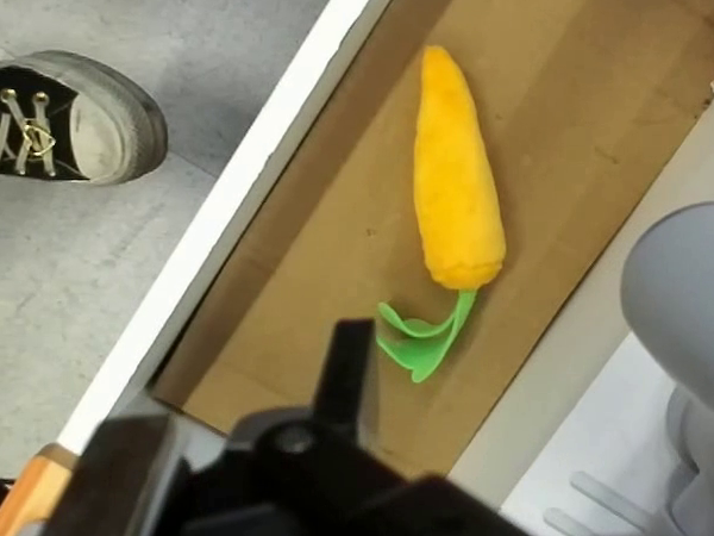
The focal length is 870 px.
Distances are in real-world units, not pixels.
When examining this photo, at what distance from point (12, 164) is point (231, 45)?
0.256m

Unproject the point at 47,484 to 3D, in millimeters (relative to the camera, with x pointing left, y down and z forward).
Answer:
(117, 83, 355)

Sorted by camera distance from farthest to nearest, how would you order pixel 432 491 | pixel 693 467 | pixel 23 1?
pixel 23 1, pixel 693 467, pixel 432 491

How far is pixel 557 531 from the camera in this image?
13.05 inches

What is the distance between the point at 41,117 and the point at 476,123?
1.378 ft

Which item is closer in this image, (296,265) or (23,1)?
(296,265)

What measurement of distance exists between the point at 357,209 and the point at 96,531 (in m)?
0.314

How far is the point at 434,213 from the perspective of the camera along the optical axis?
37.2 centimetres

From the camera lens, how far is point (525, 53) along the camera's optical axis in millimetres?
385

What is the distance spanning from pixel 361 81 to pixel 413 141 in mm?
35

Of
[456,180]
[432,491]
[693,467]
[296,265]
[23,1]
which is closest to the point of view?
[432,491]

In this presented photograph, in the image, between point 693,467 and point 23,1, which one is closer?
point 693,467

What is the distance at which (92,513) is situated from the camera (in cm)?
10.0

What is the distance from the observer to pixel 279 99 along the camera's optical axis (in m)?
0.329

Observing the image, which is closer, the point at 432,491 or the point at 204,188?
the point at 432,491

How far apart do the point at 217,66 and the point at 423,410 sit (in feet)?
1.808

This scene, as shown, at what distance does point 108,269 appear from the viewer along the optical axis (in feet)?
3.080

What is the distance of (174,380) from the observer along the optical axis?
17.01 inches

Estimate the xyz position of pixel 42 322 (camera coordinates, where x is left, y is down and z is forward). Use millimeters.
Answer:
(322, 56, 959)

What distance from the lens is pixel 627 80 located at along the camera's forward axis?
389mm

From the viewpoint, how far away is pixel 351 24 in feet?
1.044

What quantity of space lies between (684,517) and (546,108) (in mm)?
190

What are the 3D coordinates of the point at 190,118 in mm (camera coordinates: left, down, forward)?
(162, -149, 896)
